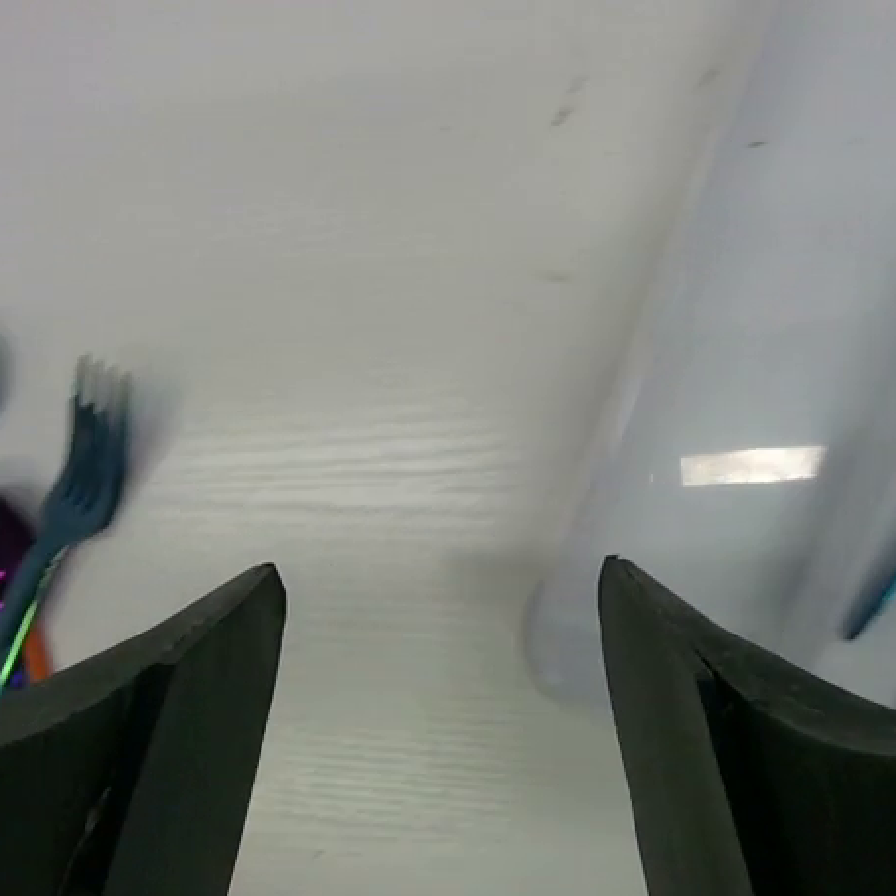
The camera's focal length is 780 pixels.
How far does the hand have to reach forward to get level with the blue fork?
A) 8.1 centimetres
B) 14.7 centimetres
A)
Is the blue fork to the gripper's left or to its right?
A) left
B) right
A)
